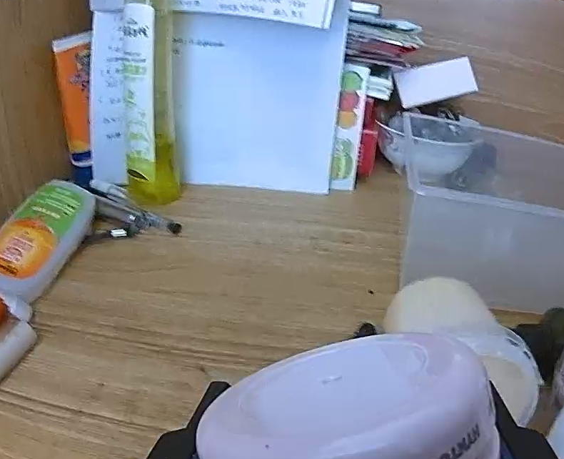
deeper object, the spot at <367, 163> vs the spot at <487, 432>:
the spot at <367, 163>
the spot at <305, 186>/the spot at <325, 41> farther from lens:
the spot at <305, 186>
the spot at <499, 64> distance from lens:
397mm
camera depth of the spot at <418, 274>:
239mm
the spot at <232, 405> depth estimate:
86mm
